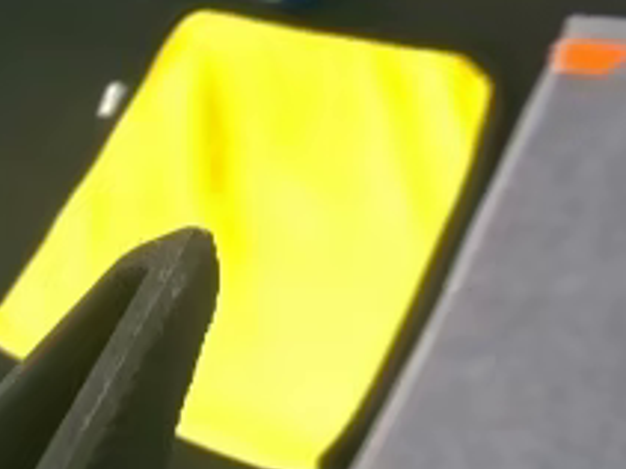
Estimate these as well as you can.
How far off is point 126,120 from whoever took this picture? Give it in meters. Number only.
0.734

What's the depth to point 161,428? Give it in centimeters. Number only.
11.0

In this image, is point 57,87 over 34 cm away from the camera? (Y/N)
Y

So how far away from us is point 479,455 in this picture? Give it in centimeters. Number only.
47.8

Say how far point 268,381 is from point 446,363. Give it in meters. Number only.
0.107

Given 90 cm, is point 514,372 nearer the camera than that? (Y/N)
Y

